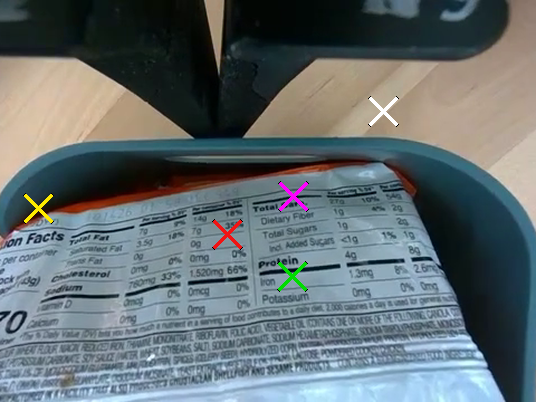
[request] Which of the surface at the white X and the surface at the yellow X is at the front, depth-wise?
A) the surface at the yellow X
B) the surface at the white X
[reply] A) the surface at the yellow X
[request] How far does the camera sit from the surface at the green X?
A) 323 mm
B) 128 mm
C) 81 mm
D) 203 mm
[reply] C) 81 mm
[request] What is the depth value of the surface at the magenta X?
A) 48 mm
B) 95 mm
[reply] B) 95 mm
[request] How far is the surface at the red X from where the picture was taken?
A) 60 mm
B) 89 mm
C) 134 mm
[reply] B) 89 mm
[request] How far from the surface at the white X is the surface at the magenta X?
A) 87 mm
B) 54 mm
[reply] A) 87 mm
